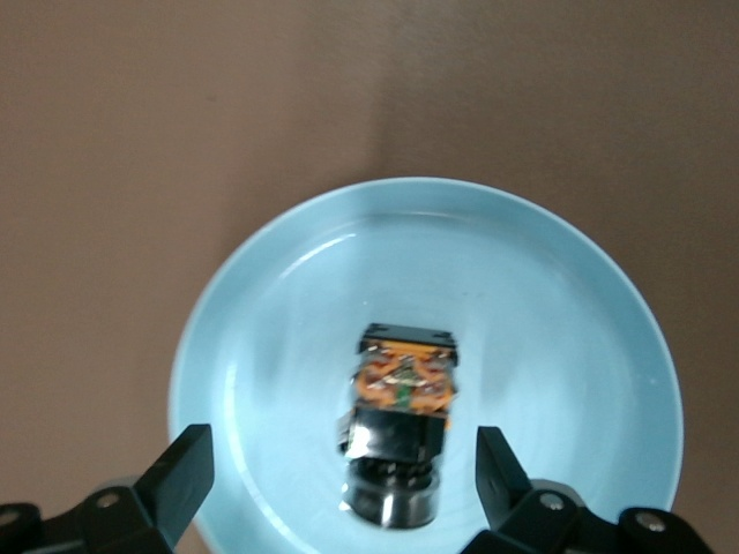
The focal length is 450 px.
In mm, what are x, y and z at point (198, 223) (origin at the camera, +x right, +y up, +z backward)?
(-73, 25, -187)

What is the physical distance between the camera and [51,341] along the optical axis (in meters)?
0.198

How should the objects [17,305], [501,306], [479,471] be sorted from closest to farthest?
[479,471], [501,306], [17,305]

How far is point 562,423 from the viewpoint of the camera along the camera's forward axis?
172 mm

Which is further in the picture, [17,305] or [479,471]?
[17,305]

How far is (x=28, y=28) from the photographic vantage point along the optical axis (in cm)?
18.7

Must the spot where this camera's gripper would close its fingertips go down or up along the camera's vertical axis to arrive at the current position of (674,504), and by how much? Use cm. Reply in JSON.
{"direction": "down", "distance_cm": 2.7}

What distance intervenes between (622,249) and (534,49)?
84 millimetres

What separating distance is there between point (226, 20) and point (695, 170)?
0.626ft

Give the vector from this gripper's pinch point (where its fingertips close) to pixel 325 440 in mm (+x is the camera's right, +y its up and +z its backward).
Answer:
(-9, -2, -16)

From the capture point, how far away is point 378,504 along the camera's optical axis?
5.95 inches

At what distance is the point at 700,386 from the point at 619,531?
103mm

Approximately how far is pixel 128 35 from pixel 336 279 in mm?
134

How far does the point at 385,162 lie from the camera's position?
0.177 m

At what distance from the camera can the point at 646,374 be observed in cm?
16.0

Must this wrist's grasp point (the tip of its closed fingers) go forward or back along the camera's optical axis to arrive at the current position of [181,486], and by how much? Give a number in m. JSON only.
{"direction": "back", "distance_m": 0.039}

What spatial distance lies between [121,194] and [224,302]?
0.226ft

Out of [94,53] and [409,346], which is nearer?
[409,346]

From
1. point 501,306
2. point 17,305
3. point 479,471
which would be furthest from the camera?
point 17,305

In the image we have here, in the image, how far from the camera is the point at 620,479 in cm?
16.8

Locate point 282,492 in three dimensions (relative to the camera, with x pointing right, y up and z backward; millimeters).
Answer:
(-37, -87, -184)

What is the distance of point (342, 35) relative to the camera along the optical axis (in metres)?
0.175

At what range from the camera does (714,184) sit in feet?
0.543

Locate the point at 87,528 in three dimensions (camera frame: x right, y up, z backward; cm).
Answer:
(-6.1, -5.3, -9.5)

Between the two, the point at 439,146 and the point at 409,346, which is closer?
the point at 409,346

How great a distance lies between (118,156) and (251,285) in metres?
0.083

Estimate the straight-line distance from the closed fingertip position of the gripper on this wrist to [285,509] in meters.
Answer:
0.045
